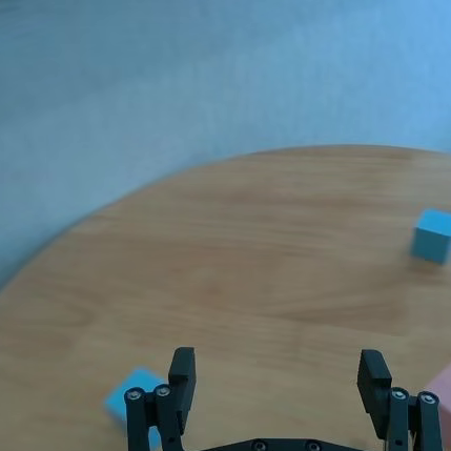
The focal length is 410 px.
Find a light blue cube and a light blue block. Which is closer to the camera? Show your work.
Light blue cube: pixel (437, 228), depth: about 33.3 cm
Light blue block: pixel (143, 378), depth: about 25.0 cm
Depths: 25.0 < 33.3
Closer: light blue block
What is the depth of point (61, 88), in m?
0.40
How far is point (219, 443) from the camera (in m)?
0.24
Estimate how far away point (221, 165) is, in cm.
52.6
